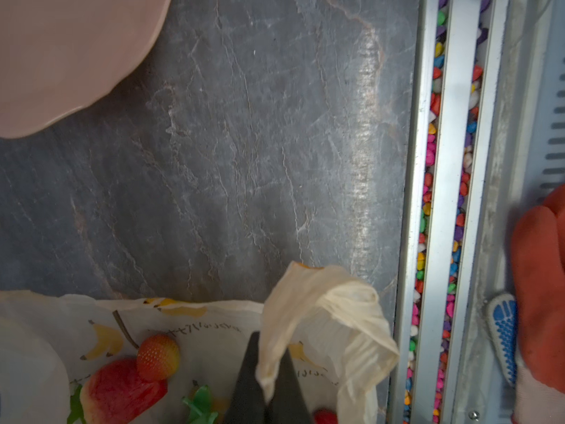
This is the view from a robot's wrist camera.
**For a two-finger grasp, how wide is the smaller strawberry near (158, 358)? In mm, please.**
about 39 mm

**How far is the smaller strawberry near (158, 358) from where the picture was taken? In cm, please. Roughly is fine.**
about 22 cm

